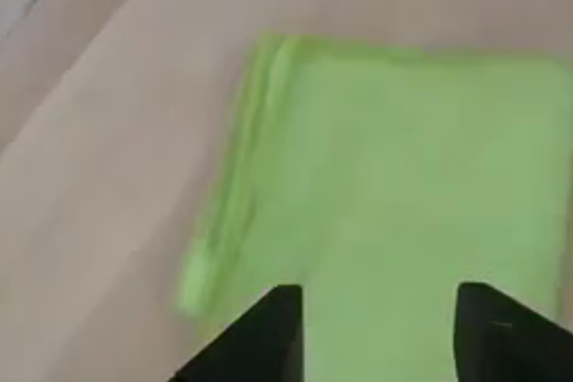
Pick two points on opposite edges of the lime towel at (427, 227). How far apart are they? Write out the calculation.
True span: about 15.2 cm
Opposite edges: (213, 201), (567, 244)
Span in pixels = sqrt((567 - 213)^2 + (244 - 201)^2) = 357 px
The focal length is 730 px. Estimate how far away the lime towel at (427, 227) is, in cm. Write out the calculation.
Depth = focal length * true span / span in pixels = 730 * 15.2 / 357 = 31.1 cm
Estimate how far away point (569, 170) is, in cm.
30.9
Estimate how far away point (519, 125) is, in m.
0.320
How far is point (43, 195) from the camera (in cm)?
35.3
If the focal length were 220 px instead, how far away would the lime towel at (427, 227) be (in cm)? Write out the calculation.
Depth = focal length * true span / span in pixels = 220 * 15.2 / 357 = 9.4 cm
